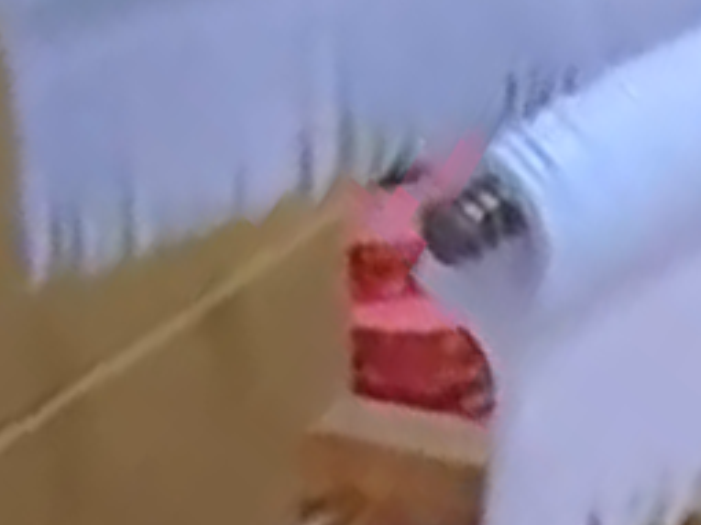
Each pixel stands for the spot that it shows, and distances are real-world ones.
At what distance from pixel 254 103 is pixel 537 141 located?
0.384 feet

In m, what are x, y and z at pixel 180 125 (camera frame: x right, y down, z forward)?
(-0.026, -0.021, 0.325)

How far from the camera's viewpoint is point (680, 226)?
237 mm

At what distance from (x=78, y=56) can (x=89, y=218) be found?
3.0cm

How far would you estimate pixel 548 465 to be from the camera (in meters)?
0.242

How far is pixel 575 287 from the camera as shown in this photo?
22.6 cm

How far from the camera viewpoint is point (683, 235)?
238mm

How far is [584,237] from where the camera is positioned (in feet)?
0.732

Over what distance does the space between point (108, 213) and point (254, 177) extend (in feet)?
0.079

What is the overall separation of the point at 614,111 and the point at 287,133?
117mm

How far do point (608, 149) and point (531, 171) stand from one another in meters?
0.011

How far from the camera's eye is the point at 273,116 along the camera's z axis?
0.332 meters

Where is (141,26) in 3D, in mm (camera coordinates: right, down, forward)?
(-31, -35, 312)

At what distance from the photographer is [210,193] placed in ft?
1.099

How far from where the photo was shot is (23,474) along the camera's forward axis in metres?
1.404

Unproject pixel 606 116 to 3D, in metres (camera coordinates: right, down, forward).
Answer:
(0.027, -0.015, 0.223)

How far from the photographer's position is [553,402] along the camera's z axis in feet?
0.774

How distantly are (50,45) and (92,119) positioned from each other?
0.052ft
